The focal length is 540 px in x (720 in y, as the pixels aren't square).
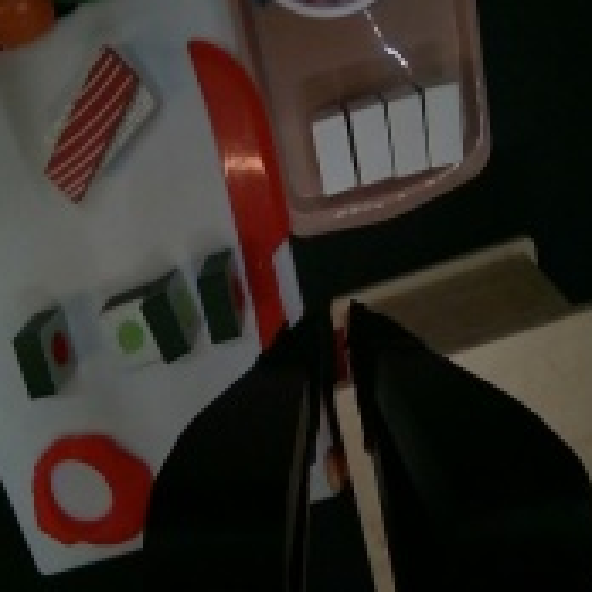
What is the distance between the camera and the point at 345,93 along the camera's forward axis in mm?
353

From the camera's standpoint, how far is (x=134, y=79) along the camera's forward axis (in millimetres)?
325

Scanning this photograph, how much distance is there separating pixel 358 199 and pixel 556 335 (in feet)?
0.472

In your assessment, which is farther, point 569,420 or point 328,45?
point 328,45

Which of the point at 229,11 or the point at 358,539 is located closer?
the point at 229,11

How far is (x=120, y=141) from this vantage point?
0.345 meters

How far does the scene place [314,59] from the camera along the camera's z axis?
1.142ft

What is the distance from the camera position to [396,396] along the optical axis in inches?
3.76

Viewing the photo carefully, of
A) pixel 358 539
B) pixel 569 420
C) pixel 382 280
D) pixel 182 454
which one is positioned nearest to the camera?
pixel 182 454

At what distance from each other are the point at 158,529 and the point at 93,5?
335 millimetres

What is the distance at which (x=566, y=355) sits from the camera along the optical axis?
284 mm

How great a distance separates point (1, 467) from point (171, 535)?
436mm

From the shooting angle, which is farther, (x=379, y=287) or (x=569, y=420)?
(x=379, y=287)

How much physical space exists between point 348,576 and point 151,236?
27.1 cm

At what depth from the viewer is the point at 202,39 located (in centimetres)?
34.6

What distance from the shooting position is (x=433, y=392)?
9.4 centimetres

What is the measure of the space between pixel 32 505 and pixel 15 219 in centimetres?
18.4

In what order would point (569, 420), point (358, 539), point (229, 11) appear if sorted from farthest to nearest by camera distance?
point (358, 539), point (229, 11), point (569, 420)

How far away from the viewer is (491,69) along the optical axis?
349 millimetres

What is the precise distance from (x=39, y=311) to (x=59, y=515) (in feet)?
0.442

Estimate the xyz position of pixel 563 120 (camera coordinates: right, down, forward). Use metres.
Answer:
(0.183, -0.090, 0.356)

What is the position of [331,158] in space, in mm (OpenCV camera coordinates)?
(22, -64, 330)

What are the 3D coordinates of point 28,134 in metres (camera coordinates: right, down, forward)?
(-0.183, -0.083, 0.365)
